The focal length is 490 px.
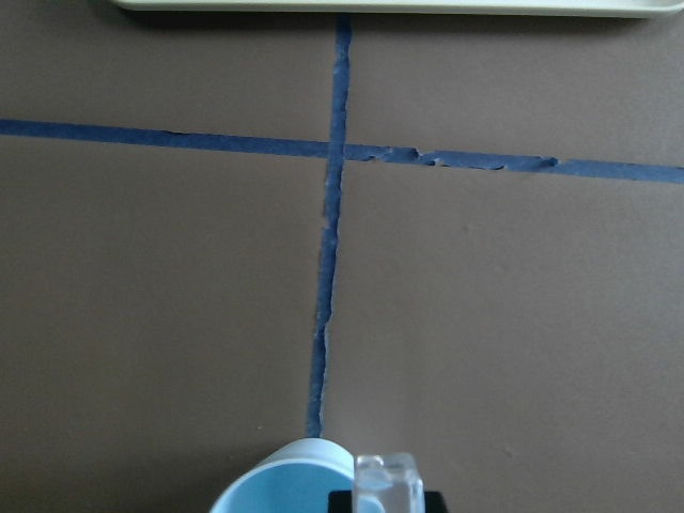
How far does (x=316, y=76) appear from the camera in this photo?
300 millimetres

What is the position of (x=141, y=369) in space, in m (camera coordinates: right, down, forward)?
(-0.114, 0.064, 0.278)

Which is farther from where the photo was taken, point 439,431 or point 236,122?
point 236,122

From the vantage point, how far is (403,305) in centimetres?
28.1

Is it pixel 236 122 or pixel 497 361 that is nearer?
pixel 497 361

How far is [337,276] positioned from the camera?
0.931 ft

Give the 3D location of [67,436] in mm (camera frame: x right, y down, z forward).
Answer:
(-153, 101, 274)

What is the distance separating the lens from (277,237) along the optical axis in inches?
11.31

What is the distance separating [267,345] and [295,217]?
2.96 inches

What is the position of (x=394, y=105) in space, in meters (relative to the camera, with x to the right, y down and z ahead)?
(0.031, -0.090, 0.297)

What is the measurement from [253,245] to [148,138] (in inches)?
3.63

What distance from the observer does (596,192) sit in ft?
0.95

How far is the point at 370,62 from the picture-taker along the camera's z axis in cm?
30.1

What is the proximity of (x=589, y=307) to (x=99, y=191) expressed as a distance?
29.2 cm

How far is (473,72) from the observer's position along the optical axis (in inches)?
11.79

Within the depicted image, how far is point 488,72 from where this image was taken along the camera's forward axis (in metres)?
0.30

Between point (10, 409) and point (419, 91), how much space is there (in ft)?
0.98

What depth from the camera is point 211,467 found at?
0.27m

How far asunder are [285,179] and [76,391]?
169 millimetres

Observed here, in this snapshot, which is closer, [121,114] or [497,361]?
[497,361]

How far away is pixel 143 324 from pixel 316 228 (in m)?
0.11
